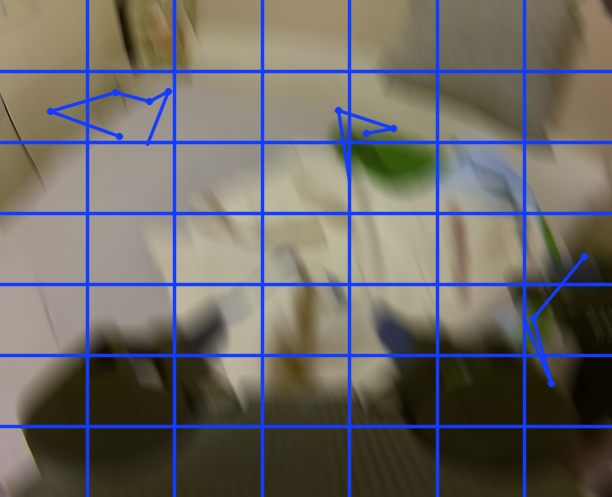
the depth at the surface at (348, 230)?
Its depth is about 42.3cm.
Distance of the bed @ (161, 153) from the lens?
It's roughly 56.7cm from the lens.
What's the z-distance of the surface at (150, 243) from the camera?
The depth is 37.8cm.
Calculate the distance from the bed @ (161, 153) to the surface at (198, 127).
I'd say 11.6cm.
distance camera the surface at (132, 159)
56.3cm.
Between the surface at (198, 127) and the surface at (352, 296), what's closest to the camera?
Should be the surface at (352, 296).
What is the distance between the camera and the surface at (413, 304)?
I'd estimate 32.1cm.
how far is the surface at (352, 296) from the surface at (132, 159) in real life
Somewhere around 56.6cm.
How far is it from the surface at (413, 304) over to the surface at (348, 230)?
approx 15.1cm
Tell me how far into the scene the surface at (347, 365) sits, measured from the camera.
Estimated at 36.8cm.
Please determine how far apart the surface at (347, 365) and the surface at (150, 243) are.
~32.6cm
